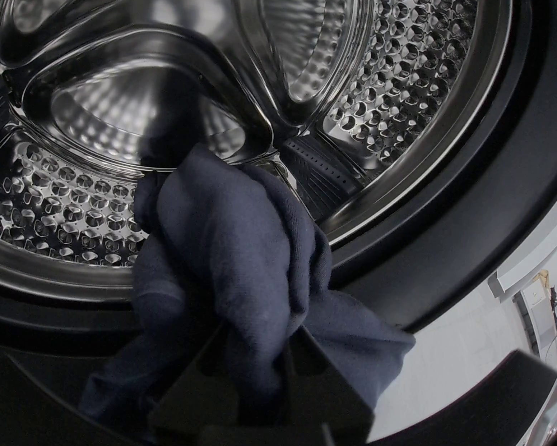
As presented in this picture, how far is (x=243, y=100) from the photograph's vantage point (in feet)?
0.729

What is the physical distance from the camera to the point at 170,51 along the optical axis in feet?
0.428

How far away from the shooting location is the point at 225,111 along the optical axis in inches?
8.88

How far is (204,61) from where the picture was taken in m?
0.159

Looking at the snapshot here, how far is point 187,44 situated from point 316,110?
216 millimetres

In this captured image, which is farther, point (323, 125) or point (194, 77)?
point (323, 125)

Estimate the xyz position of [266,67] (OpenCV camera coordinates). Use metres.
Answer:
(-0.011, -0.198, 0.191)

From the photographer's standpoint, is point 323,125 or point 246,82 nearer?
point 246,82

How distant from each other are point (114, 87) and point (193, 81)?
0.314 feet

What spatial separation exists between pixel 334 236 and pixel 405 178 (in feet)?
0.225

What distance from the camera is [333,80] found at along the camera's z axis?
23.6 cm

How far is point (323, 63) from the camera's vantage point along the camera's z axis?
21.8 cm

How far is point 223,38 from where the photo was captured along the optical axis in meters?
0.141

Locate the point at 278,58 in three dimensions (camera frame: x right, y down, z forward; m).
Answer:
(0.005, -0.209, 0.187)

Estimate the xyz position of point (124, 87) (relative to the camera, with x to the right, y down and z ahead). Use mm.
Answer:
(-170, -151, 134)

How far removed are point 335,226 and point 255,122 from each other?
0.211m

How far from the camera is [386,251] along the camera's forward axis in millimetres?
119

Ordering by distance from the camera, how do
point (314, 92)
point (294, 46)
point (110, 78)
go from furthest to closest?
point (314, 92) > point (294, 46) > point (110, 78)

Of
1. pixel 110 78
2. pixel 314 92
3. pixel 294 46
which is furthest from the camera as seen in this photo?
pixel 314 92

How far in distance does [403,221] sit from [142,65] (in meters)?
0.287

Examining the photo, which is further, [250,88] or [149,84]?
[250,88]

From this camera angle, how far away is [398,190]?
124mm

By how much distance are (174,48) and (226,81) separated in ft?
0.249
